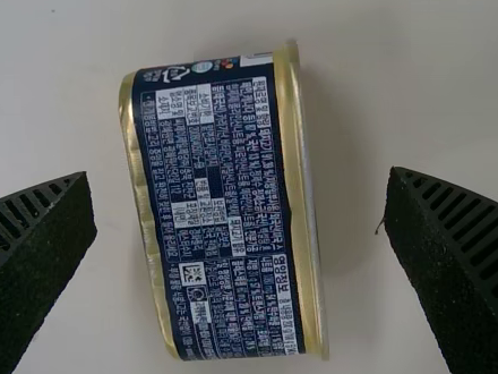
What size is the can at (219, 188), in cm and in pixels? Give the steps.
Physical size ≈ 8.9 cm
Endpoints: (206, 60), (237, 357)
Size in pixels = √((237 - 206)² + (357 - 60)²) = 299 px
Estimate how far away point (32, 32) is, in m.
0.164
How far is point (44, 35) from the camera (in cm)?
16.5
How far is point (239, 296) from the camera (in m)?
0.129
